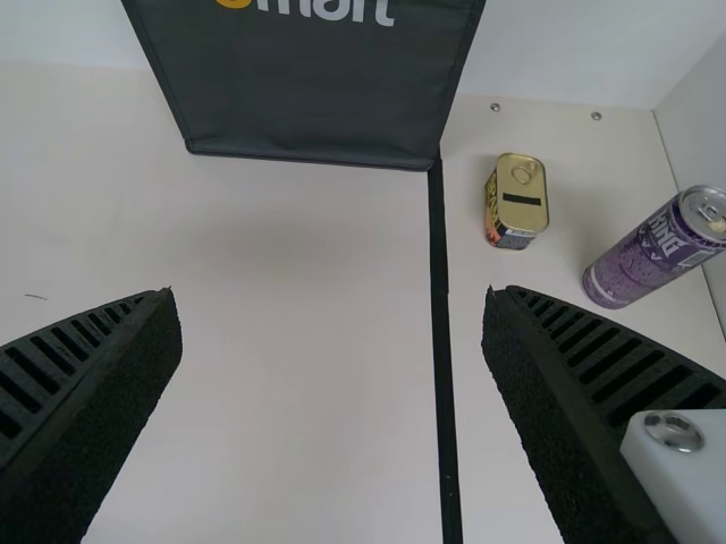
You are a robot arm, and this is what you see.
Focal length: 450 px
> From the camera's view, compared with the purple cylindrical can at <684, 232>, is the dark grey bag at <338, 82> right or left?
left
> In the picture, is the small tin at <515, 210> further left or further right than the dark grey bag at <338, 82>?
right
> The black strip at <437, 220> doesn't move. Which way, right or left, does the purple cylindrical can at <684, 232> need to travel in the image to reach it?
left
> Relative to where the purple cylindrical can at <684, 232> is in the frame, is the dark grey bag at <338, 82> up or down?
up
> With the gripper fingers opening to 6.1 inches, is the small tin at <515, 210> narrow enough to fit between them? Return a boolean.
true
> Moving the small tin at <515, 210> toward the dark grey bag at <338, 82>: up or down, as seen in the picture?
up
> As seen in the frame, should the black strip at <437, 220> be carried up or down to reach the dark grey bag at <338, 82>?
up
